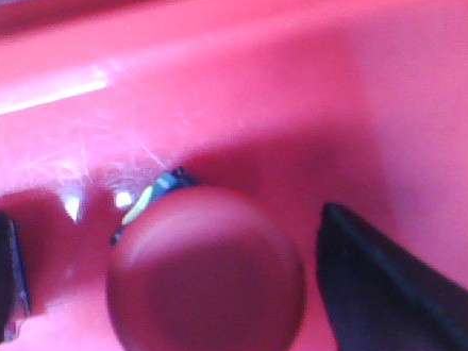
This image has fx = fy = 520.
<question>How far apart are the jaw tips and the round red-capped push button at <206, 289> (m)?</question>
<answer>0.022 m</answer>
